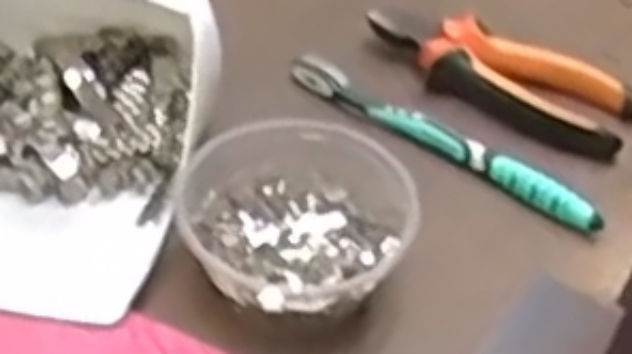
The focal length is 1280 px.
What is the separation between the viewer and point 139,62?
65.5cm

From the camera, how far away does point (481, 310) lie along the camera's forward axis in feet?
1.937

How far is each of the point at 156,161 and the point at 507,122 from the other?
7.38 inches

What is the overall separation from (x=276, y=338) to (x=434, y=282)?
3.21 inches

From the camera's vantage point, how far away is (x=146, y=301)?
57.0 centimetres

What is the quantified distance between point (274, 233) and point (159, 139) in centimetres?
8.5

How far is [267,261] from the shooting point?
586mm

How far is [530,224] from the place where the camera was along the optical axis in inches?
25.19

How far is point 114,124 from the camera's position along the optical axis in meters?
0.635

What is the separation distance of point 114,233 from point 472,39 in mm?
230

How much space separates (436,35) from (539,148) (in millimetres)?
87

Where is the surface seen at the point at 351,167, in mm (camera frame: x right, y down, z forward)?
(16, -4, 598)

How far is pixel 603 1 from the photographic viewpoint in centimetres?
78.0

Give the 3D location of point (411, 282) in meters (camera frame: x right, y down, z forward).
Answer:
(0.044, 0.049, 0.602)

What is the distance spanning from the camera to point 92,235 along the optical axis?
59.9cm

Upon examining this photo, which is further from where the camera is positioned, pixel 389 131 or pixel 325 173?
pixel 389 131

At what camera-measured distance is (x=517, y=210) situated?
64.7cm

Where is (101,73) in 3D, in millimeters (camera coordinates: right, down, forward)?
(-110, -53, 648)

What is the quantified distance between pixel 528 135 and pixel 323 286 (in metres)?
0.172
